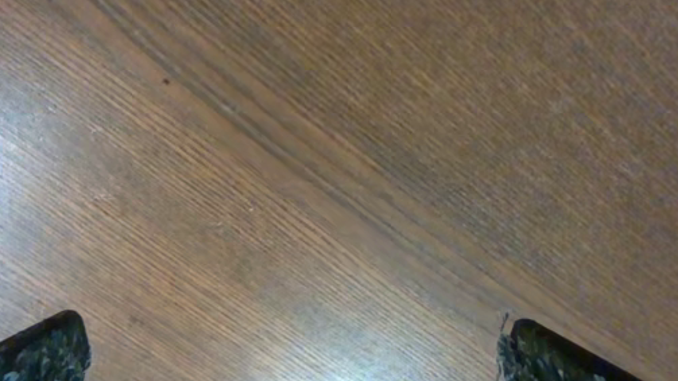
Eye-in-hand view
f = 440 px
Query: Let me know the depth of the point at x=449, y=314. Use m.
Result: Estimated at 0.197 m.
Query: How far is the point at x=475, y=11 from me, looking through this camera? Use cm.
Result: Roughly 16.5 cm.
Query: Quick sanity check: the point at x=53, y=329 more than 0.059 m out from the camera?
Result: yes
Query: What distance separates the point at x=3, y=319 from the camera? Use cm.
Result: Estimated at 18.1 cm.
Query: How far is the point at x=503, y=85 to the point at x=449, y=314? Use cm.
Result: The distance is about 9.9 cm.
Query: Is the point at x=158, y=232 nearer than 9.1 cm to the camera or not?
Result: no
